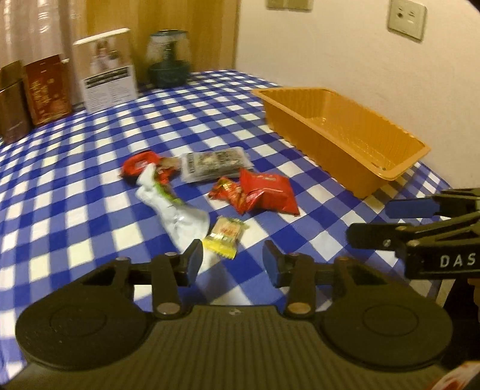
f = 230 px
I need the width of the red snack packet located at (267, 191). The physical width of the red snack packet located at (267, 191) comes out to 37 millimetres.
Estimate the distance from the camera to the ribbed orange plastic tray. The camera depth at the ribbed orange plastic tray is 353 millimetres.
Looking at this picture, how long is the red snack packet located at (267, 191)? Along its longest axis, the red snack packet located at (267, 191) measures 56 millimetres.
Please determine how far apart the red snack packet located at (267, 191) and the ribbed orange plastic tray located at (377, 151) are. Measured point to point, the red snack packet located at (267, 191) and the ribbed orange plastic tray located at (377, 151) are 280 millimetres apart.
